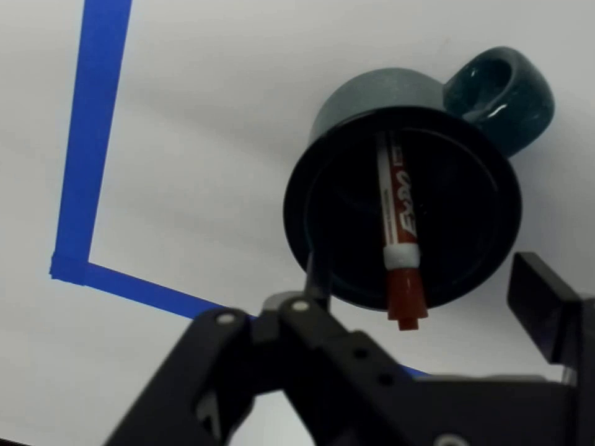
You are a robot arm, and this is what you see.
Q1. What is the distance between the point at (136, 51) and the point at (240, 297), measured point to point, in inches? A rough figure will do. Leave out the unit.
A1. 7

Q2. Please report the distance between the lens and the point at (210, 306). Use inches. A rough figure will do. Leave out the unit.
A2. 14

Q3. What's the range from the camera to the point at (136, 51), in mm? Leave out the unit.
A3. 262

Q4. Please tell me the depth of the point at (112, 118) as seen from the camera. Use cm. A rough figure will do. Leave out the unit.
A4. 28

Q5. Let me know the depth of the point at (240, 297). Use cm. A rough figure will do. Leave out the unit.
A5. 35

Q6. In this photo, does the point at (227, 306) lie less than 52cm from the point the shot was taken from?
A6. Yep

